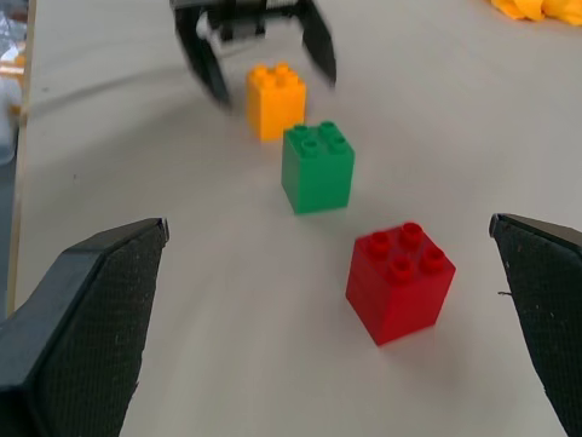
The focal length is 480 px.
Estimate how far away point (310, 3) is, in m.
0.348
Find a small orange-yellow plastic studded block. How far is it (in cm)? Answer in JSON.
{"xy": [275, 90], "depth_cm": 30.6}
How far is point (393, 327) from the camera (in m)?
0.201
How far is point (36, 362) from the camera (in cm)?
5.6
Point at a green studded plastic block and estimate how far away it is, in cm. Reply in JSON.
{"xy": [318, 157], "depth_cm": 25.3}
